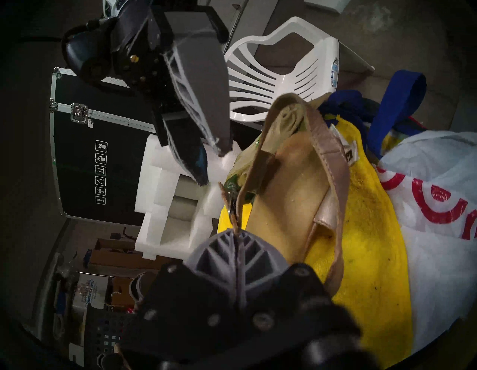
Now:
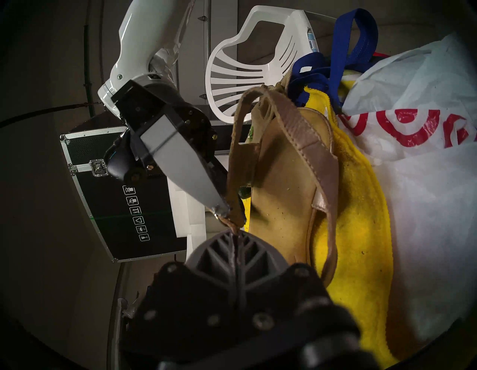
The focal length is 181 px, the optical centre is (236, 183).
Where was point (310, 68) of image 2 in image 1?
[347, 103]
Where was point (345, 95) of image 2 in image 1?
[387, 149]
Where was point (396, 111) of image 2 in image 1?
[433, 187]
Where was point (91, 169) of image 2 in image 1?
[71, 111]
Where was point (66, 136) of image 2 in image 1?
[59, 69]
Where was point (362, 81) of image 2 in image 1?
[408, 144]
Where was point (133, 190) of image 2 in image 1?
[105, 148]
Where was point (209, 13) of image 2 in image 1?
[245, 4]
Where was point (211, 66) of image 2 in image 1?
[229, 55]
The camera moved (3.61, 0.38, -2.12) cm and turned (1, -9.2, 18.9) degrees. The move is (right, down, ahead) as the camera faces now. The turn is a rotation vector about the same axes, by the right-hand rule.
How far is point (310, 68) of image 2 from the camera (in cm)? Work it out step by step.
In image 1: (347, 103)
Lens distortion: too large to triangulate
Depth by eye: about 20.8 cm
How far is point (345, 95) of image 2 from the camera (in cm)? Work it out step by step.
In image 1: (387, 149)
Lens distortion: too large to triangulate
Depth by eye: about 13.1 cm
